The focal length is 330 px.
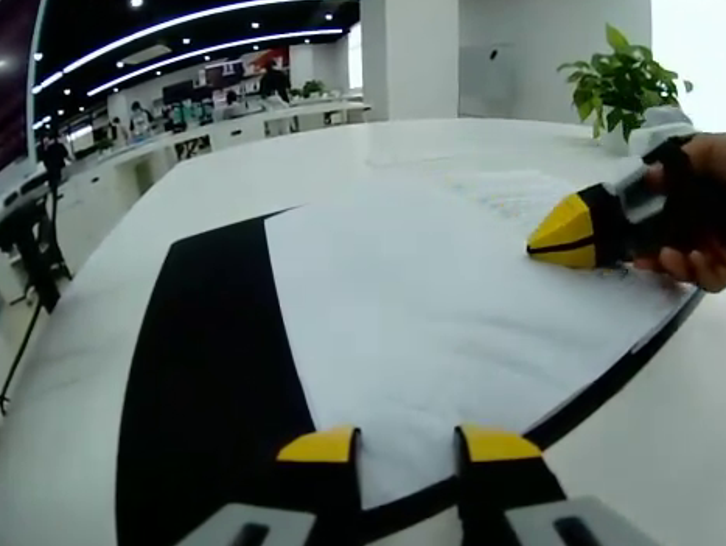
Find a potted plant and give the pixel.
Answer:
(622, 80)

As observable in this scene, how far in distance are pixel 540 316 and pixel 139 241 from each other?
1.418 ft

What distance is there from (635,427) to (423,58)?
3073 millimetres

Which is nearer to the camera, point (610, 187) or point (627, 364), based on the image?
point (627, 364)

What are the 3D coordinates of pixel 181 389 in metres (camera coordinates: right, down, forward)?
(-0.101, 0.061, 0.150)

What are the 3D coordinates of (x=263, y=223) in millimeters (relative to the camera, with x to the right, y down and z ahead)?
(-104, -51, 327)

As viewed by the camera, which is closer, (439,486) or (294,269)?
(439,486)

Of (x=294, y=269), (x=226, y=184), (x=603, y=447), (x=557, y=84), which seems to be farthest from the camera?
(x=557, y=84)

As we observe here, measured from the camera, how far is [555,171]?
17.08 inches

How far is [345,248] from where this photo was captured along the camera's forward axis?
25.6 centimetres

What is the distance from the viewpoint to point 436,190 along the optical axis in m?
0.339

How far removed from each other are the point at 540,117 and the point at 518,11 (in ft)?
4.001

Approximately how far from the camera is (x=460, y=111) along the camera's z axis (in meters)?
3.435

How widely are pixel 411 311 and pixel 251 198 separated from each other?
0.312m

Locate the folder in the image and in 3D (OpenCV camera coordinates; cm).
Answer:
(202, 360), at (-9.4, 4.9, 16.8)

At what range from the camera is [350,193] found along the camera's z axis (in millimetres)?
377

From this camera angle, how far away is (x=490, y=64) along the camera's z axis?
277.0cm

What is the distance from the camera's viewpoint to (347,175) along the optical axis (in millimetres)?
453

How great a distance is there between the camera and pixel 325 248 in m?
0.260
